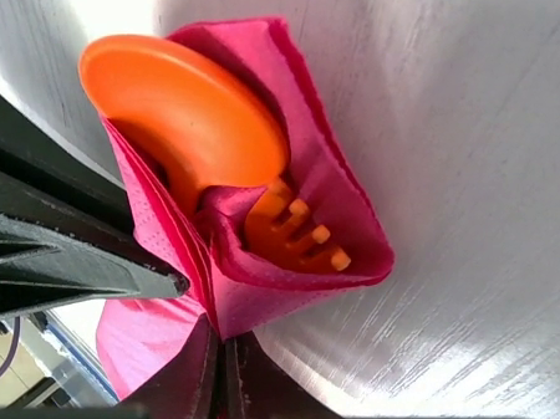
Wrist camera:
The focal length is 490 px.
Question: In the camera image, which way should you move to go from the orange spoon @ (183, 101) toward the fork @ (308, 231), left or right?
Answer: Right.

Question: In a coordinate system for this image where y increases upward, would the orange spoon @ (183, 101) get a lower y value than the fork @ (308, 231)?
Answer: No.

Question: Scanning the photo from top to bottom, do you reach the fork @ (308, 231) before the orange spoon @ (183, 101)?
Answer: No.

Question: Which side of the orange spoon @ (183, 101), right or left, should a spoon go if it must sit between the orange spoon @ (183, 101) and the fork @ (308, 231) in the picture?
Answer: Right.

